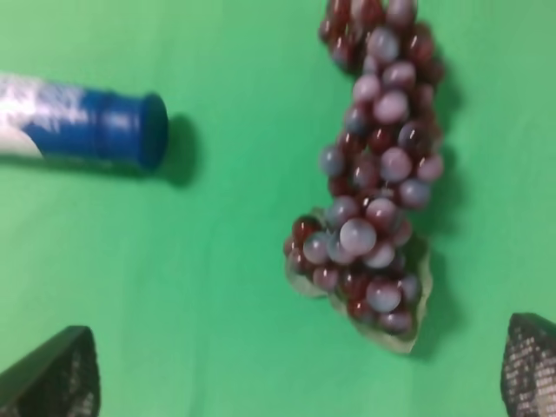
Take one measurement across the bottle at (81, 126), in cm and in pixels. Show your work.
True size ≈ 4.5 cm
Opposite edges: (78, 158), (86, 88)
Apparent size = √((86 - 78)² + (158 - 88)²) = 70 px
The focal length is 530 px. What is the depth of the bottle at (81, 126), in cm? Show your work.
Distance from the camera = focal length × true size / apparent size = 530 × 4.5 / 70 = 34.1 cm
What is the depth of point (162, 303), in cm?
36.4
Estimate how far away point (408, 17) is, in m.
0.309
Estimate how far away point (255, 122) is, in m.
0.376
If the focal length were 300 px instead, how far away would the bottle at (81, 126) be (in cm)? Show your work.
Distance from the camera = focal length × true size / apparent size = 300 × 4.5 / 70 = 19.3 cm
